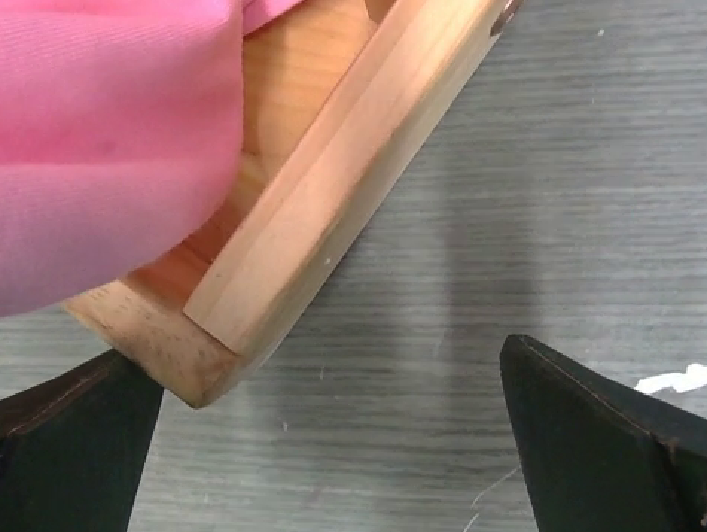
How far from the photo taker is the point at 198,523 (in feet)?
0.58

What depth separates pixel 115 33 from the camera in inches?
3.72

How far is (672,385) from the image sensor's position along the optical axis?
0.517 ft

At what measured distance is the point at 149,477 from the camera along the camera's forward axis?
17.7cm

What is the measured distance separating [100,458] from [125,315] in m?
0.03

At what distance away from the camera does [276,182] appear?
0.11 metres

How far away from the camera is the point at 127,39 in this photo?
0.315ft

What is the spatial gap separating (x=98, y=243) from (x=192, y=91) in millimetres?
41

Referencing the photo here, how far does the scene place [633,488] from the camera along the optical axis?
0.08 m

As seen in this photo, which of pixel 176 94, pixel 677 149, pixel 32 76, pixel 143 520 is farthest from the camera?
pixel 143 520

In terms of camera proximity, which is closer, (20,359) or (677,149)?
(677,149)

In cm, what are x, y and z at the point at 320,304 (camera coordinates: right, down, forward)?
(-0.9, 1.1, 16.8)

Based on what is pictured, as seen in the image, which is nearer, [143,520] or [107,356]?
[107,356]

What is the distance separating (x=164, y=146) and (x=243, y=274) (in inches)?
1.11

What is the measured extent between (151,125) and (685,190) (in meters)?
0.13

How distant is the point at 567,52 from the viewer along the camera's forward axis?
0.515 feet

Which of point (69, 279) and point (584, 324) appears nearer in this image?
point (69, 279)

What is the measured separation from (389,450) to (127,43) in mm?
125

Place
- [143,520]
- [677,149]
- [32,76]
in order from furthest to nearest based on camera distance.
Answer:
[143,520] > [677,149] > [32,76]

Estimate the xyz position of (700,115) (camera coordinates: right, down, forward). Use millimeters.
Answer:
(90, -39, 154)

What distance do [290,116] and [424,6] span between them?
0.06m

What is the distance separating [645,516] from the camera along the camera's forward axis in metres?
0.08

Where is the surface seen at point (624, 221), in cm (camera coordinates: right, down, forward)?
(7.2, -1.2, 15.7)
